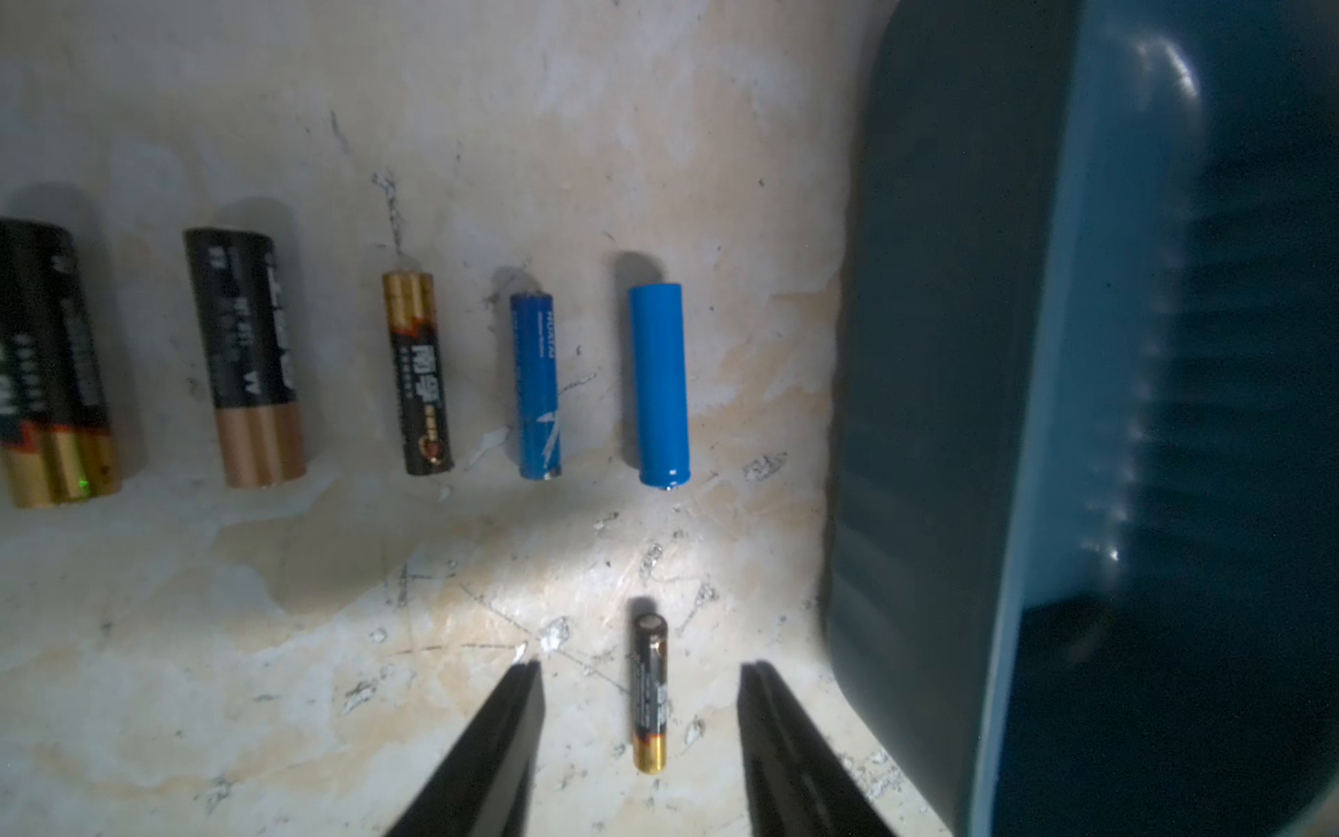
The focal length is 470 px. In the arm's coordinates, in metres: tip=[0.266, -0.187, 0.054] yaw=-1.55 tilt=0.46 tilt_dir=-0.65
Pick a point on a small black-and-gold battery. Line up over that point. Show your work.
Small black-and-gold battery: at (646, 695)
Going straight down, the gripper lands at: (611, 589)
Error right in the image: about 0.008 m
Error up in the image: about -0.028 m
Image right, in the arm's axes = (cos(yaw), sin(yaw)) = (cos(-1.55), sin(-1.55)) = (0.021, -1.000)
Image up, in the arm's axes = (-sin(yaw), cos(yaw)) = (1.000, 0.021)
Move = error right * image right + error up * image up = 0.008 * (0.021, -1.000) + (-0.028) * (1.000, 0.021) = (-0.028, -0.009) m
New position = tip + move = (0.266, -0.187) + (-0.028, -0.009) = (0.238, -0.196) m
Distance to move = sqrt((-0.028)^2 + (-0.009)^2) = 0.029 m
Lined up already (within 0.02 m)? 0.029 >= 0.02, so no
